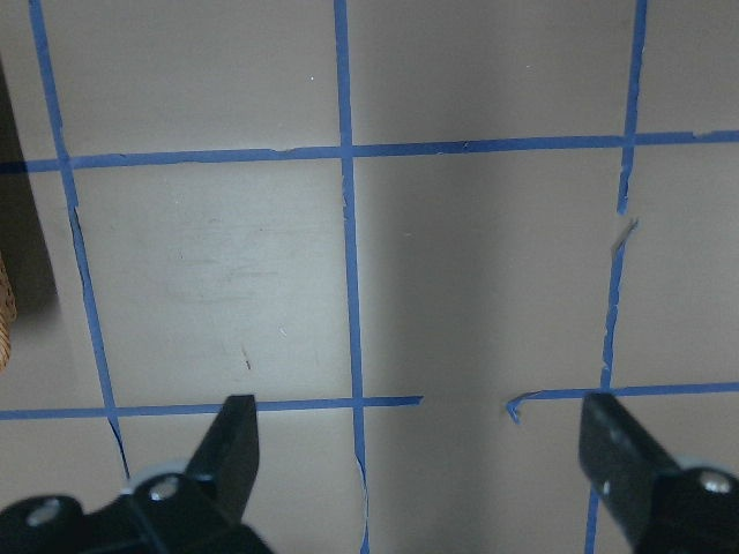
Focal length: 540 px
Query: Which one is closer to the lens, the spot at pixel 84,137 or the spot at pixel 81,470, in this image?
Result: the spot at pixel 84,137
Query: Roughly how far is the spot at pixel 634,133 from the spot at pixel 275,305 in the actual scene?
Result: 34.4 centimetres
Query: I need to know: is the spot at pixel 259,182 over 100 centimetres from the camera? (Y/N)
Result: N
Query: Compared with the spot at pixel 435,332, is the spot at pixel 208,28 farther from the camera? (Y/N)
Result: N
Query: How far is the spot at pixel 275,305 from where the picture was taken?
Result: 48.7 centimetres
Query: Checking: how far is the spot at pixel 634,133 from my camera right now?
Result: 45.1 centimetres
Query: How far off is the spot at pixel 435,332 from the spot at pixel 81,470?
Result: 37.7 centimetres
